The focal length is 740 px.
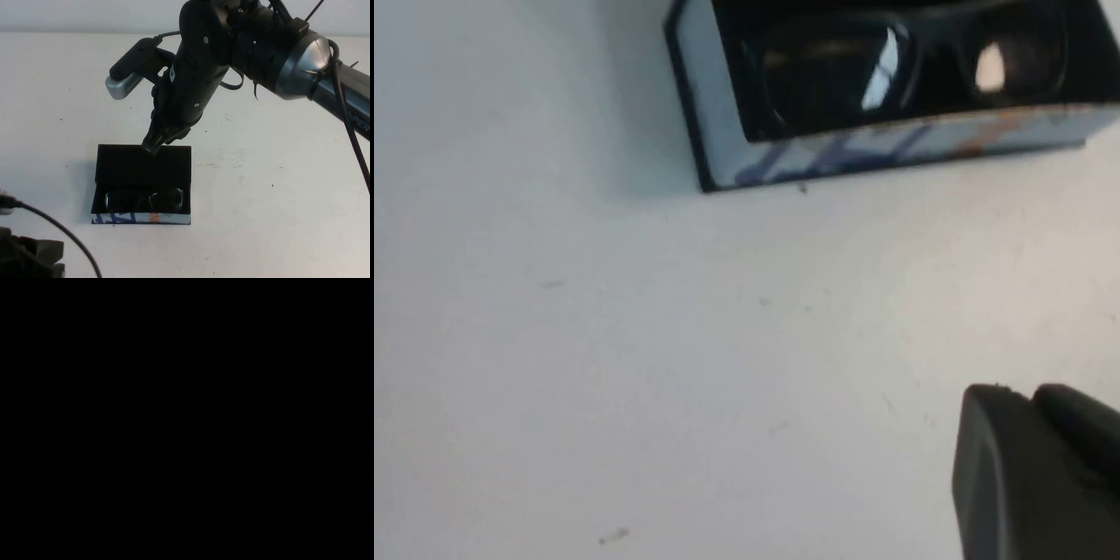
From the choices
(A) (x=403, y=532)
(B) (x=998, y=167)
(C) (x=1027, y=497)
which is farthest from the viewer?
(B) (x=998, y=167)

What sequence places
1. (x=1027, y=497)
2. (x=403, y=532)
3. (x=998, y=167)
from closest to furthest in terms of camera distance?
(x=1027, y=497) < (x=403, y=532) < (x=998, y=167)

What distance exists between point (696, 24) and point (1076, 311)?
16.9 centimetres

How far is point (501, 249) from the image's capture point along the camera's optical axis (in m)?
0.227

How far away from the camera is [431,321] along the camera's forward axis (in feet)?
0.706

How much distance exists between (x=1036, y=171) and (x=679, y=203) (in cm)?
14.2

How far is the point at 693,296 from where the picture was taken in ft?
0.779

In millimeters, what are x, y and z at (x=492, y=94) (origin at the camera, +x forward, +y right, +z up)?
(243, -83, 60)

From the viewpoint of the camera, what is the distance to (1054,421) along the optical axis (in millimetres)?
98

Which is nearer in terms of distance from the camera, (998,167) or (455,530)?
(455,530)

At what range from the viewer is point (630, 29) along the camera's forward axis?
10.44 inches

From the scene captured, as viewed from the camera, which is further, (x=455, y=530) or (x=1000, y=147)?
(x=1000, y=147)

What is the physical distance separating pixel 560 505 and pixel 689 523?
3.7 cm

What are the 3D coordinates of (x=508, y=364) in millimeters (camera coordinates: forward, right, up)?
(217, -70, -25)

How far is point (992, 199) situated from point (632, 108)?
0.137 m

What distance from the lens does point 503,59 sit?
0.814 feet

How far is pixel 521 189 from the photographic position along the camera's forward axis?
23.5 cm

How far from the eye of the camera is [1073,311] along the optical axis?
0.272 metres

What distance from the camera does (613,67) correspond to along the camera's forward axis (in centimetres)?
25.7

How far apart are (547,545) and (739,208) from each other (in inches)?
4.74

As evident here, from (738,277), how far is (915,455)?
8.1 cm

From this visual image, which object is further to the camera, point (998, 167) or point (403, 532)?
point (998, 167)

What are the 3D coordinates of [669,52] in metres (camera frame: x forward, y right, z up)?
(0.267, -0.028, 0.082)
